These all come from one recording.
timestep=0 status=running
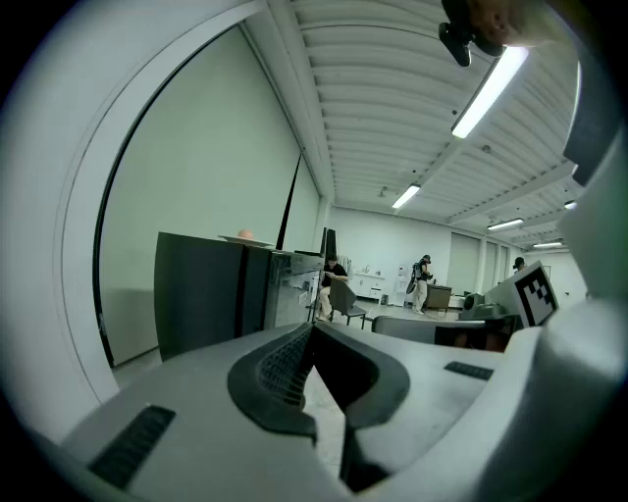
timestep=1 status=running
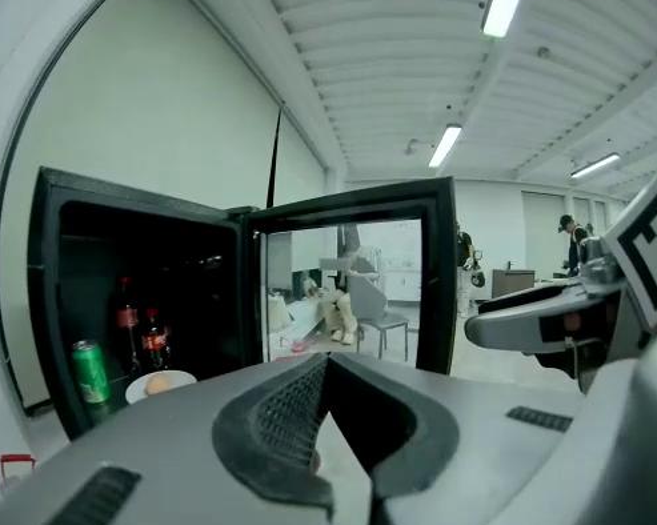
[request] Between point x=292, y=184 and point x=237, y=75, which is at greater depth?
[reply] point x=292, y=184
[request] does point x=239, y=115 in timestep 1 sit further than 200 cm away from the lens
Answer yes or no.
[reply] No.
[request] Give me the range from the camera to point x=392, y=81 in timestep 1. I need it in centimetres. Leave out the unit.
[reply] 189
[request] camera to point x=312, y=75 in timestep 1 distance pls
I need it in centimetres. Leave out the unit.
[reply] 183
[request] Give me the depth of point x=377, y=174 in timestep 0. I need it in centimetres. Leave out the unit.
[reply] 304
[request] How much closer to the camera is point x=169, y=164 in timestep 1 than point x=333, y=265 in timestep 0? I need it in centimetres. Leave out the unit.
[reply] 195
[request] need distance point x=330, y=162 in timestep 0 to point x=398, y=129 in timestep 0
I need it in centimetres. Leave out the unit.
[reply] 157
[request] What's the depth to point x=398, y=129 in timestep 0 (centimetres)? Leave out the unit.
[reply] 170
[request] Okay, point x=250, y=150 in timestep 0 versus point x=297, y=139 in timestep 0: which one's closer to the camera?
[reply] point x=250, y=150 in timestep 0
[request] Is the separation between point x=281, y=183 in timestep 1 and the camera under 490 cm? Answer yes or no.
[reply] Yes.
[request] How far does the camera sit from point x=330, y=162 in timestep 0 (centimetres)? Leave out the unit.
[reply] 296
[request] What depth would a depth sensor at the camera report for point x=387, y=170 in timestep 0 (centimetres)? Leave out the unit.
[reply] 281
